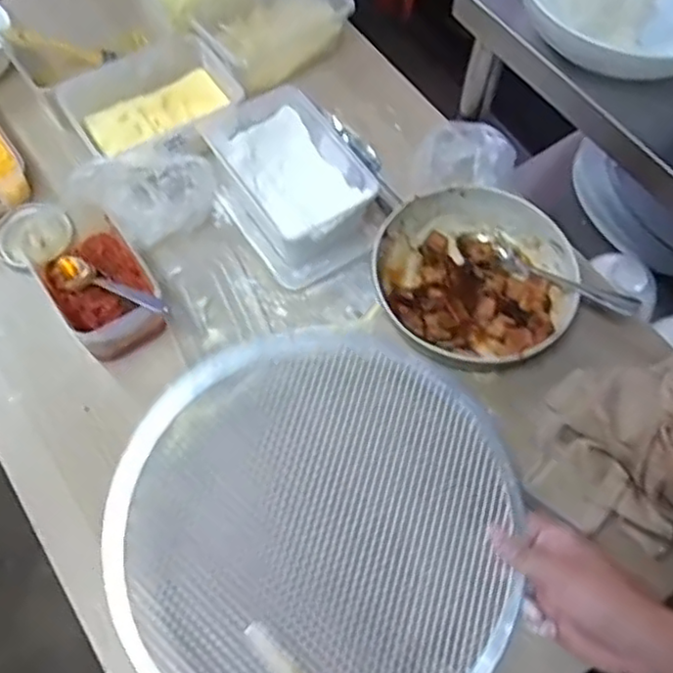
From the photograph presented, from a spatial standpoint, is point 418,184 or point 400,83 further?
point 400,83

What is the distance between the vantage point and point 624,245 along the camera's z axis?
3.034 feet

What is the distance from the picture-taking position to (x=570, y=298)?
658mm

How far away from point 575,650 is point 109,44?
86.1cm

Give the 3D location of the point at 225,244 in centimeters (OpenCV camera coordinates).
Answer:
(-11.9, -9.9, 70.9)

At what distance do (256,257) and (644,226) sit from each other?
0.545 m

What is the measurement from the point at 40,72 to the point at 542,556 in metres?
0.753

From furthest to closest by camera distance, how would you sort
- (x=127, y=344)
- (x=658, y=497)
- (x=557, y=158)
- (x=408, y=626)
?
(x=557, y=158) > (x=127, y=344) > (x=658, y=497) > (x=408, y=626)

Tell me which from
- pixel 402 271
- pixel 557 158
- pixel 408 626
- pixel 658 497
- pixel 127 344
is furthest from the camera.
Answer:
pixel 557 158

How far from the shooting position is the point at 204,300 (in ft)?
2.203

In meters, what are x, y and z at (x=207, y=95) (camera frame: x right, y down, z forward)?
(-0.147, -0.275, 0.756)

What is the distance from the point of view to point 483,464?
497 mm

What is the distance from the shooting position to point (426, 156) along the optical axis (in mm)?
745

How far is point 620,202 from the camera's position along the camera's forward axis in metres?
0.910

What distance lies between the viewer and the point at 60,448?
1.978 ft

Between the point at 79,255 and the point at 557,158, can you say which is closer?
the point at 79,255

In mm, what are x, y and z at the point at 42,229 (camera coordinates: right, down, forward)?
(-313, -114, 705)

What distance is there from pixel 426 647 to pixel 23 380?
433 millimetres

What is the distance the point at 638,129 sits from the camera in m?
0.577

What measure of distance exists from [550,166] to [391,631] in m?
0.716

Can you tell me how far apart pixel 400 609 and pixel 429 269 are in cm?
34.2

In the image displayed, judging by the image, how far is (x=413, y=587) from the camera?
1.601 feet
